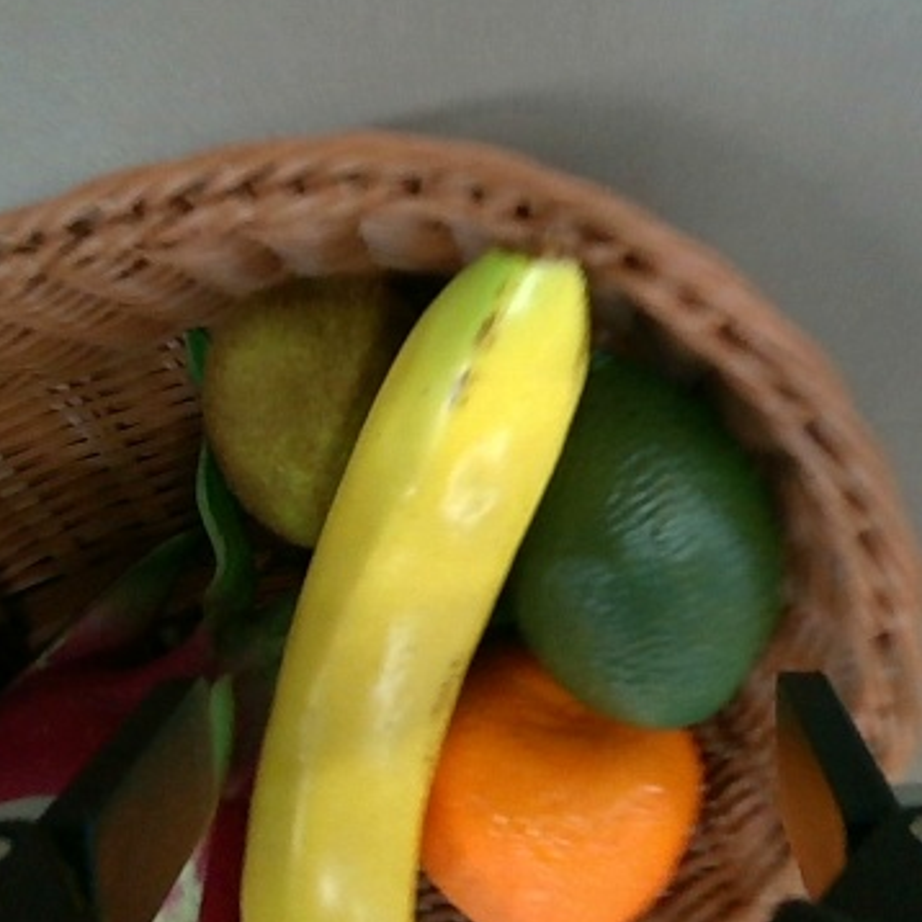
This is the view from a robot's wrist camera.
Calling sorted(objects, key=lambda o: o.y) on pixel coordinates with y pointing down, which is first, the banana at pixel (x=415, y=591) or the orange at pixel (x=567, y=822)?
the banana
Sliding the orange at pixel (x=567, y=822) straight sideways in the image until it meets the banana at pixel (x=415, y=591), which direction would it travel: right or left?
left
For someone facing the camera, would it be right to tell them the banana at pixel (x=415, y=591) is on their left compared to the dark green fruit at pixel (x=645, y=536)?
no
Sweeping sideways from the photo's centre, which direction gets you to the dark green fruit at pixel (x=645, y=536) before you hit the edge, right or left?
right
